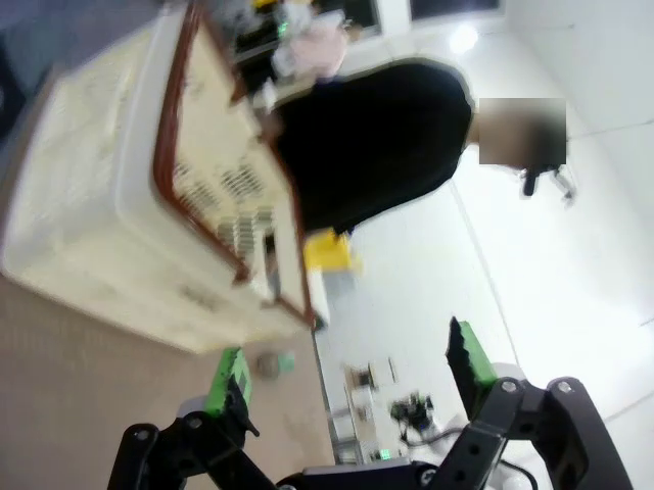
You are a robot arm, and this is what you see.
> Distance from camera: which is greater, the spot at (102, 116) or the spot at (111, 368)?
The spot at (111, 368)
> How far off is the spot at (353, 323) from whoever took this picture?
About 189.5 inches
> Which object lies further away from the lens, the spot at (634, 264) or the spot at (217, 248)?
The spot at (634, 264)
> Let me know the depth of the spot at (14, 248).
About 9.4 inches
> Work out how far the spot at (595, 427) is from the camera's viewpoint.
About 2.8 inches
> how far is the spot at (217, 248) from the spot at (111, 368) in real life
About 9.1 inches
